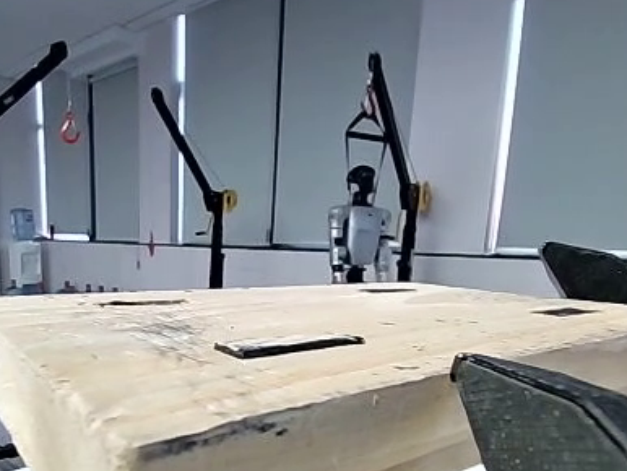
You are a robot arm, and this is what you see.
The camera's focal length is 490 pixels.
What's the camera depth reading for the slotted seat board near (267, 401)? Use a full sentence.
Seen from the camera, the slotted seat board near (267, 401) lies at a depth of 73 mm.

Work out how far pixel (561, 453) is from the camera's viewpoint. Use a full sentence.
Along the camera's viewing axis, pixel (561, 453) is 69 mm out.

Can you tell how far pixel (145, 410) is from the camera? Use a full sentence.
The photo places pixel (145, 410) at a depth of 66 mm.

